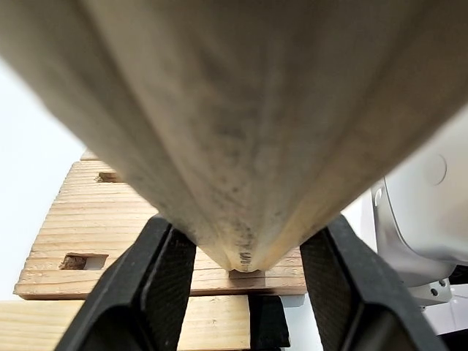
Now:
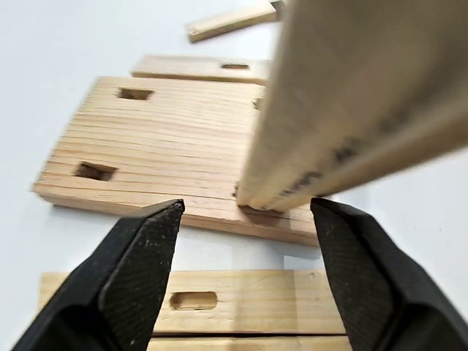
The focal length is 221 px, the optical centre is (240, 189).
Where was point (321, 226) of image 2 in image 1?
on the gripper
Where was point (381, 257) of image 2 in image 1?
on the gripper
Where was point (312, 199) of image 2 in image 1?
on the gripper
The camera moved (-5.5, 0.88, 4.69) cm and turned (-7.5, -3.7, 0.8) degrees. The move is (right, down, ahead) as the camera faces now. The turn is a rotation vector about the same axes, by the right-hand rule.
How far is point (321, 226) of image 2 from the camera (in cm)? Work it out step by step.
Same point in image 1: it moves with the camera, so can't triangulate
Depth by eye ≈ 8.6 cm
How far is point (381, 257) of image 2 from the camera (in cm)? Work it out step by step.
Same point in image 1: it moves with the camera, so can't triangulate
Depth by eye ≈ 5.7 cm
